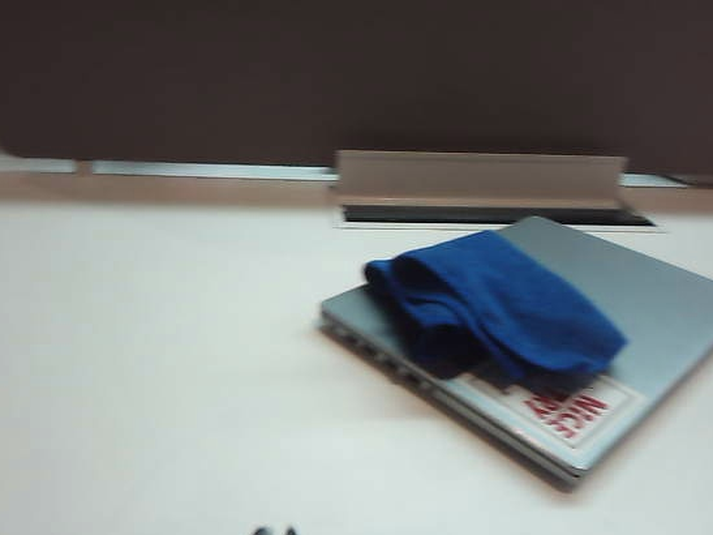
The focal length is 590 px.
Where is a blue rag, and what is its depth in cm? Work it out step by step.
Pixel: (492, 304)
Edge pixels: (399, 256), (583, 386)
Size in the image = sqrt((583 - 399)^2 + (386 - 256)^2) = 225 px
Real size ≈ 15.2 cm
Distance from the camera = focal length * real size / size in the image = 590 * 15.2 / 225 = 39.9 cm
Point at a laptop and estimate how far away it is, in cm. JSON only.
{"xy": [674, 315], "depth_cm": 48.5}
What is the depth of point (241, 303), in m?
0.502
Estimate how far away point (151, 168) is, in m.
0.774
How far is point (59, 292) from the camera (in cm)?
50.1
